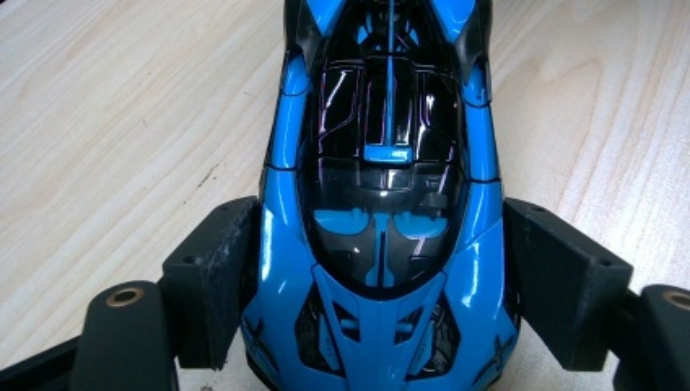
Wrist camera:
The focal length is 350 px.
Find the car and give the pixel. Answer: (383,163)
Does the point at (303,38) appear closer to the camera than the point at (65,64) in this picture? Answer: yep
